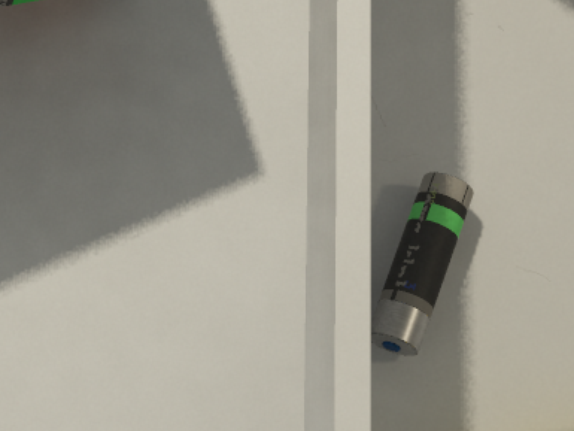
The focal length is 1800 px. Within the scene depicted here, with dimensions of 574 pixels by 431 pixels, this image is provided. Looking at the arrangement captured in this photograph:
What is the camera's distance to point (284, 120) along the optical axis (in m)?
0.725

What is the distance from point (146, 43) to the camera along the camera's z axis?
2.400 ft

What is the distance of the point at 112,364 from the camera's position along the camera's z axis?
2.258ft

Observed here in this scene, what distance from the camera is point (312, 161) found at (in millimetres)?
695

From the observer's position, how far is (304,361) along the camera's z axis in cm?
69.4

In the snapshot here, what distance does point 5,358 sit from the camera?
686 millimetres

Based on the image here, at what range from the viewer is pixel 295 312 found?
27.58 inches

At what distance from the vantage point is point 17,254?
0.699 meters
